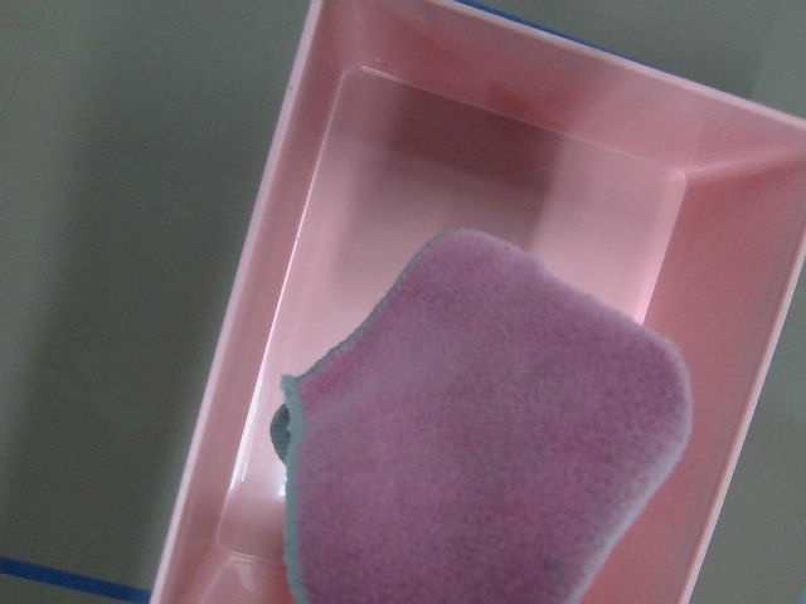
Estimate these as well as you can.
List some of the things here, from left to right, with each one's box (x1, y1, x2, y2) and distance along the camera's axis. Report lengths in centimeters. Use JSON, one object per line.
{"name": "pink plastic box", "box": [152, 0, 806, 604], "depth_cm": 35.9}
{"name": "pink cloth", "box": [283, 230, 691, 604], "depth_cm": 12.6}

